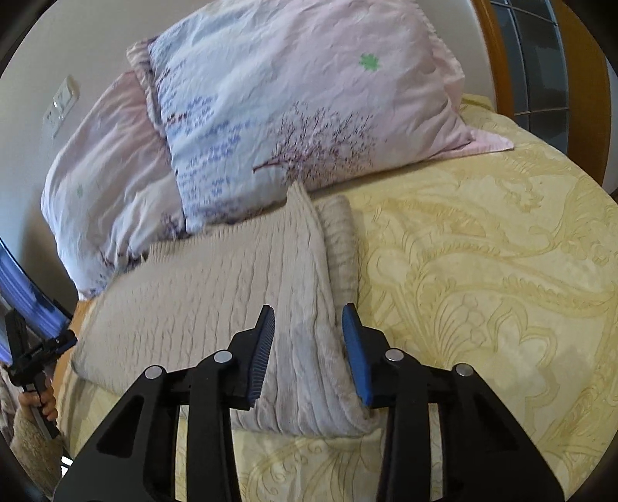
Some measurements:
The spot at pixel x=339, y=158 — depth, in centimetres? Tell me briefly.

Looking through the camera, the spot at pixel x=339, y=158 is about 24.1 cm away.

Give me the range from the camera to the spot at pixel x=294, y=190. Answer in centimetres. Tell me briefly.

The camera is separated from the spot at pixel x=294, y=190 by 25.6 cm.

At what distance from the camera does the spot at pixel x=474, y=136 appear, in centimetres? Tell me briefly.

The z-distance from the camera to the spot at pixel x=474, y=136 is 23.7 cm.

What's the depth to the spot at pixel x=313, y=86, in centimetres? Tell me briefly.

The depth of the spot at pixel x=313, y=86 is 20.4 cm.

How far is the spot at pixel x=387, y=108 from where the picture was taken, in centimetres? Tell me briefly.

The range from the camera to the spot at pixel x=387, y=108 is 20.5 cm.

Distance from the spot at pixel x=313, y=86 to the spot at pixel x=294, y=190, in centimetres? Tell me briefly.

From the spot at pixel x=294, y=190 to the spot at pixel x=313, y=86 it is 11.8 cm.

